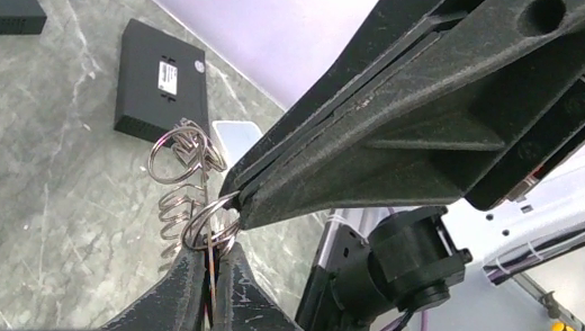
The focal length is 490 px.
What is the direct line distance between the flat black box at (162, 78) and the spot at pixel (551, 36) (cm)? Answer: 47.3 cm
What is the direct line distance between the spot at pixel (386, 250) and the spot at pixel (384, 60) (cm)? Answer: 36.1 cm
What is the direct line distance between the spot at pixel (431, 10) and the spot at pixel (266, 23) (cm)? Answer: 60.2 cm
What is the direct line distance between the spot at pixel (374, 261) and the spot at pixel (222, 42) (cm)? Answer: 40.8 cm
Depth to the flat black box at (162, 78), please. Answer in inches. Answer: 21.0 in
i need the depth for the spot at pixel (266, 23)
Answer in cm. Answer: 69.5 cm
